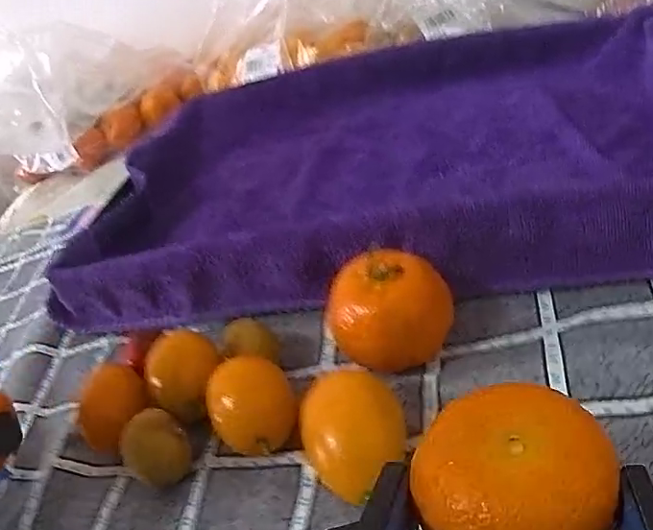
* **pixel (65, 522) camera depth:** 20.2 cm
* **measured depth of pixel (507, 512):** 8.8 cm
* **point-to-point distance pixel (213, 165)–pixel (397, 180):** 15.6 cm
